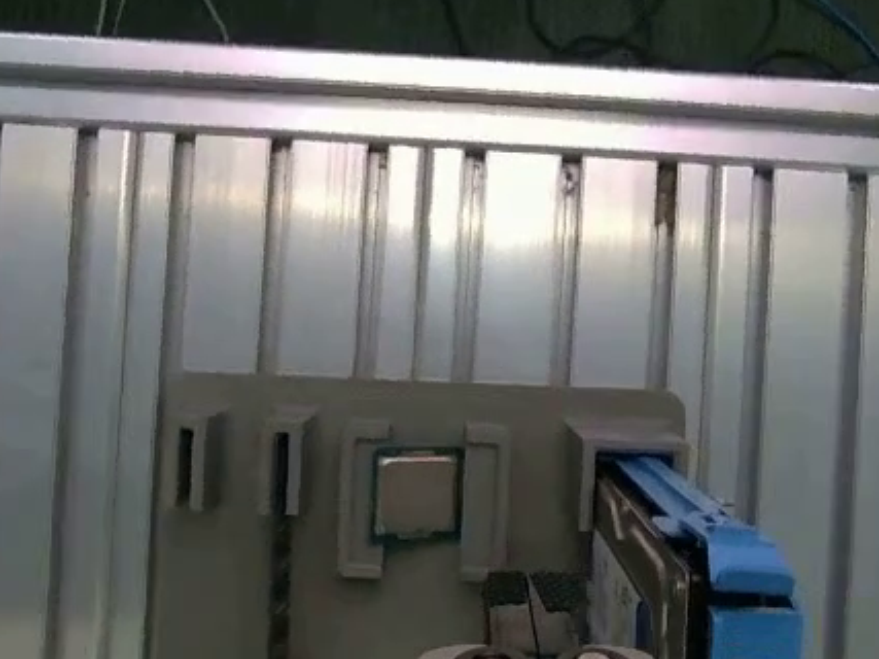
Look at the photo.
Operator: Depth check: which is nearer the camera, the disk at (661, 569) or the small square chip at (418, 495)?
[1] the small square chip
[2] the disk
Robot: 2
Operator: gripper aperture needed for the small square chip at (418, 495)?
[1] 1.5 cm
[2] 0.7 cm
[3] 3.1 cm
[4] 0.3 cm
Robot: 3
